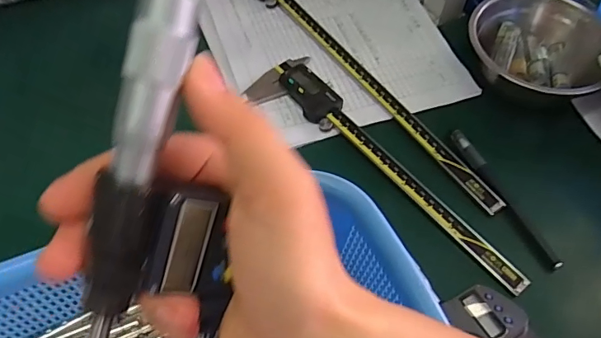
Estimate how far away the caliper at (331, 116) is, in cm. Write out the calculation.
Opposite edges: (256, 80), (531, 283)
True size parallel to the image plane ~ 27.6 cm
Size in the image = sqrt((531 - 256)**2 + (283 - 80)**2) = 342 px
Focal length ~ 460 px
Depth = focal length * true size / size in the image = 460 * 27.6 / 342 = 37.1 cm
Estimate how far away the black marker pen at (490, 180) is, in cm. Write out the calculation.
Opposite edges: (452, 132), (559, 267)
True size parallel to the image plane ~ 13.8 cm
Size in the image = sqrt((559 - 452)**2 + (267 - 132)**2) = 172 px
Depth = focal length * true size / size in the image = 460 * 13.8 / 172 = 36.9 cm
